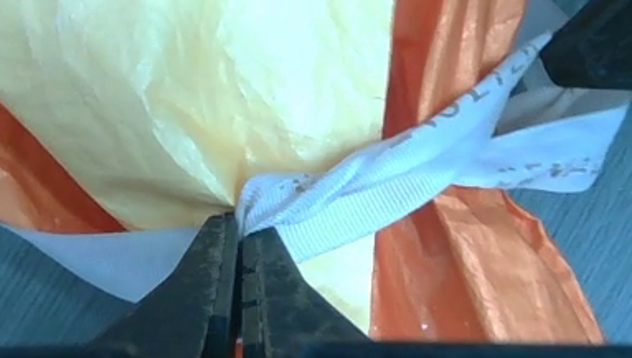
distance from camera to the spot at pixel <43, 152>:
171 millimeters.
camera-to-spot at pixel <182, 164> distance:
147 millimeters.
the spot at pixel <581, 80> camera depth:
195 millimeters.
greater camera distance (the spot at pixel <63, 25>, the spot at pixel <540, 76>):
The spot at pixel <540, 76>.
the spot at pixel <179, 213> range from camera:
157 millimeters.
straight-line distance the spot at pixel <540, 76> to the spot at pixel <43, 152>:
132 millimeters.
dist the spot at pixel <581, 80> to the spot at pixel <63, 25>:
133 millimeters.
